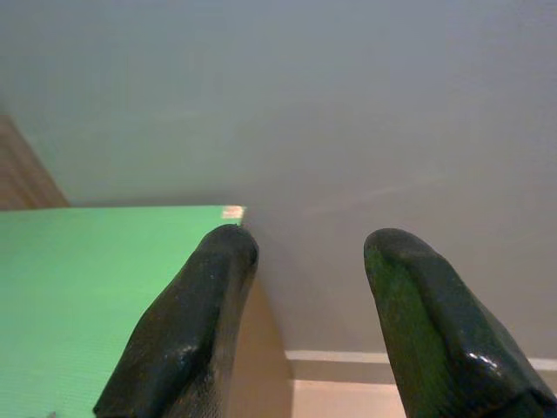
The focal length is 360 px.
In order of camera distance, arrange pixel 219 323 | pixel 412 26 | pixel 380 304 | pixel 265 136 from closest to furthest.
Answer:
pixel 219 323, pixel 380 304, pixel 412 26, pixel 265 136

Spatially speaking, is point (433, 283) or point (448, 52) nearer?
point (433, 283)

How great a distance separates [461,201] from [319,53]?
0.805 ft

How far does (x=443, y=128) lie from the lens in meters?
0.367

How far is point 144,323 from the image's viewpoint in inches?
2.47

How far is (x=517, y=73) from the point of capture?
31.9 centimetres

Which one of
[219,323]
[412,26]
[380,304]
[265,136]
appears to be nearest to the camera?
[219,323]

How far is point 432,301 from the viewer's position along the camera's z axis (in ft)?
0.211

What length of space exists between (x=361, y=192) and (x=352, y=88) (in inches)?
5.35

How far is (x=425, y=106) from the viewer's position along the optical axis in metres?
0.354

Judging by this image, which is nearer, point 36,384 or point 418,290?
point 418,290

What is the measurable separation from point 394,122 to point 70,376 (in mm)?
397

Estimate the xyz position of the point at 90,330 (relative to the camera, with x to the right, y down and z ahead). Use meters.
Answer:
(-0.189, 0.118, 0.349)

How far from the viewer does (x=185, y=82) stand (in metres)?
0.377

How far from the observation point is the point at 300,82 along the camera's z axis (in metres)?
0.358

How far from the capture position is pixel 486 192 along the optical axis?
16.10 inches

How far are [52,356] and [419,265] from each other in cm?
38.2

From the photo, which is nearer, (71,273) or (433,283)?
(433,283)

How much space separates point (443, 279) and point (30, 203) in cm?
65.3

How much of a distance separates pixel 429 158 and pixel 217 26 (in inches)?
10.33

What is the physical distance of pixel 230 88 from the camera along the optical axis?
0.373 metres

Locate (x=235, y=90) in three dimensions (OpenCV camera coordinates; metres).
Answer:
(-0.048, -0.129, 0.374)

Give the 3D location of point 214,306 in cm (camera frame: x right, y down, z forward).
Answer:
(-1.2, 1.7, 6.4)
